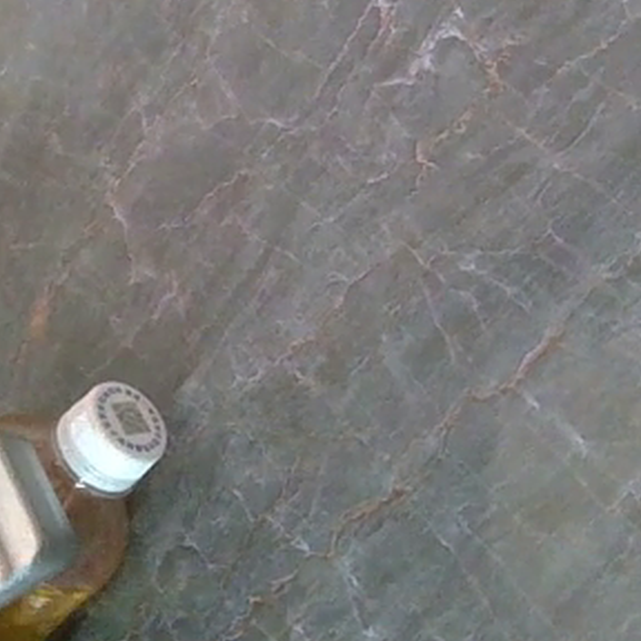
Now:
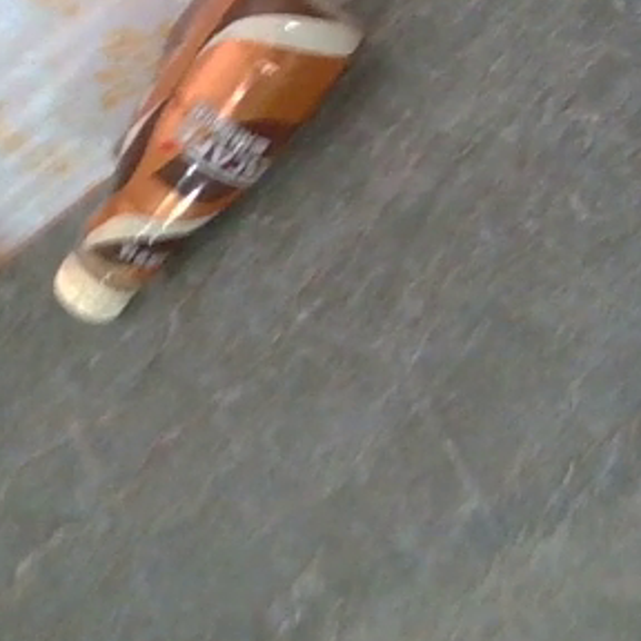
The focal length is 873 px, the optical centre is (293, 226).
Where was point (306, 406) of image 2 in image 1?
out of view
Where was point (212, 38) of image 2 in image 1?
out of view
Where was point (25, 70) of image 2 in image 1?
out of view
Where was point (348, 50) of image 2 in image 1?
out of view
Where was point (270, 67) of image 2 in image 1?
out of view
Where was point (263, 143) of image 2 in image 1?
out of view
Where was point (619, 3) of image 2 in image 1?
out of view
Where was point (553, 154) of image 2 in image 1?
out of view
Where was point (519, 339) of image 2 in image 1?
out of view
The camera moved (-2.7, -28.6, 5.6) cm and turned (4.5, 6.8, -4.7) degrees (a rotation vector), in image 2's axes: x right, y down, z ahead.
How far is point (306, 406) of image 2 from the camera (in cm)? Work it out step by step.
In image 1: out of view, so can't triangulate
Depth by eye: about 32.1 cm
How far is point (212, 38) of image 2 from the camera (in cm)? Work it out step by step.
In image 1: out of view, so can't triangulate
Depth by eye: about 32.4 cm
